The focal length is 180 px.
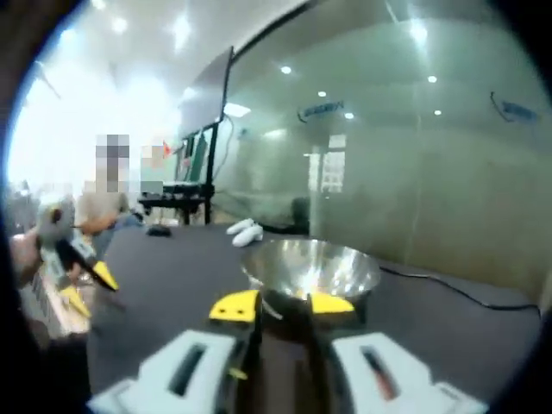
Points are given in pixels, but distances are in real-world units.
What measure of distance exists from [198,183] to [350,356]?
944 millimetres

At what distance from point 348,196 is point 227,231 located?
0.460 m

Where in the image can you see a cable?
[453,288]

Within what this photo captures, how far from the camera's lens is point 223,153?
55.00 inches

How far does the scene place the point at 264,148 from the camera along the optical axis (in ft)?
3.190

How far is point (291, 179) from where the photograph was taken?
82.9 centimetres

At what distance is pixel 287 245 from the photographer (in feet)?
1.106

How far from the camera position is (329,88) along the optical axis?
62.6 cm

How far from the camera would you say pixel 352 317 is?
7.3 cm

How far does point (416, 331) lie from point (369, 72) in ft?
2.521

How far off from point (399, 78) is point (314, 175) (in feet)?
1.716

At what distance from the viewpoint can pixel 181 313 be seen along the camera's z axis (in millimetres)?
206

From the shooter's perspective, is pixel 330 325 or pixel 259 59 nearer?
pixel 330 325

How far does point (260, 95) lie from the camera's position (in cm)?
99.8

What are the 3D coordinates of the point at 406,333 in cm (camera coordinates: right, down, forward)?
(18.9, 19.1, 17.8)

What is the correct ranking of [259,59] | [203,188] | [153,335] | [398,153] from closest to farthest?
[153,335] → [398,153] → [203,188] → [259,59]

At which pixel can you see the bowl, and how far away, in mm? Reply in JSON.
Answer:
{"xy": [312, 266], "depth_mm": 312}

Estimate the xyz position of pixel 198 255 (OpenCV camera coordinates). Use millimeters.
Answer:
(-219, 122, 426)

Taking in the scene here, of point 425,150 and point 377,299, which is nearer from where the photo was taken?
point 377,299
